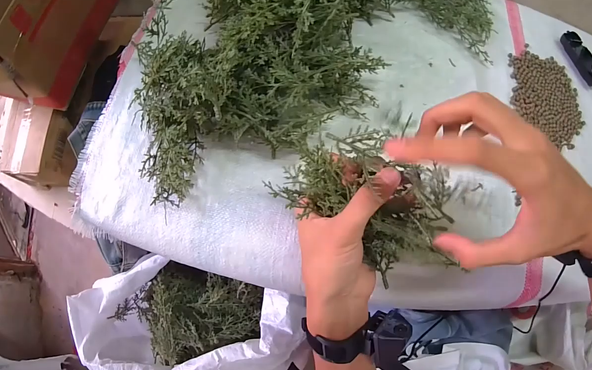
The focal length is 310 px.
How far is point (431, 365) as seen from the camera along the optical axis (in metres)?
0.352

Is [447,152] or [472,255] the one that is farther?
[472,255]

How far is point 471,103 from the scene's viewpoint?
16.3 centimetres

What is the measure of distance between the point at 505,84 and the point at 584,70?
205mm

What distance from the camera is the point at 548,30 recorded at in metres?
0.360

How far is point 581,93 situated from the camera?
327mm

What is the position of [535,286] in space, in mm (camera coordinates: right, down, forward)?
(289, 143, 282)

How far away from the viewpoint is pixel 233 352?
1.273 ft

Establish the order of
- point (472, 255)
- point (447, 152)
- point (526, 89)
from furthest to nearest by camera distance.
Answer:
point (526, 89) → point (472, 255) → point (447, 152)

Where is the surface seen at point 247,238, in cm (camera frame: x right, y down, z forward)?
(-5.4, 5.7, 32.5)

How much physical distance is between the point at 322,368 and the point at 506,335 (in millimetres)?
349

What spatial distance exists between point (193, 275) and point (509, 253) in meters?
0.558

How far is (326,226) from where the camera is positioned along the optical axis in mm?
235

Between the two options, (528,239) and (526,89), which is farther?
(526,89)

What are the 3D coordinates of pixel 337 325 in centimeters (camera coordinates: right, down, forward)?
(3.0, 12.2, 24.4)

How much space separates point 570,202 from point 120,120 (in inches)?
19.63

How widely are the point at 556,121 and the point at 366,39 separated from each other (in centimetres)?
31.4

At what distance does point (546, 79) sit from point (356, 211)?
40.1cm

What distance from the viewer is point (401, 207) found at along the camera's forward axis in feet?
0.761

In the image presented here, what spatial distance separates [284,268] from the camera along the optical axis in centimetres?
32.1

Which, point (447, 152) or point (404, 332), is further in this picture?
point (404, 332)

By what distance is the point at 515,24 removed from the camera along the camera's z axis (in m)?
0.367

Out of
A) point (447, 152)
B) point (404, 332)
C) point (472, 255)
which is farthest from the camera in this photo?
point (404, 332)
